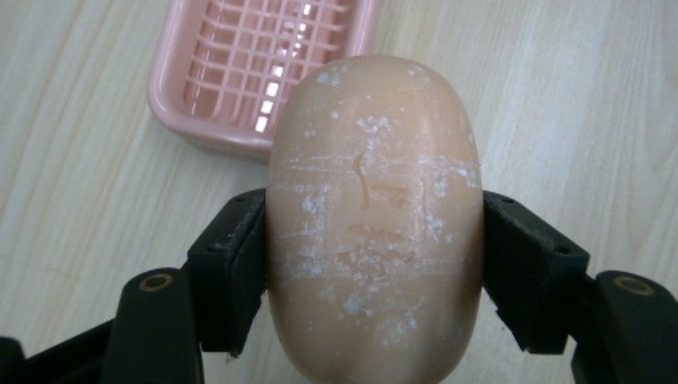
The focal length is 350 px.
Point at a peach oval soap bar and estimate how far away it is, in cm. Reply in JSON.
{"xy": [374, 192], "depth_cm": 7.4}
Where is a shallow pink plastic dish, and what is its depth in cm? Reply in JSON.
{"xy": [240, 47], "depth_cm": 16.2}
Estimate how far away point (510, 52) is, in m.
0.172
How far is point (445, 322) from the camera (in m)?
0.076
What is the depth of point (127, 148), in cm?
17.4
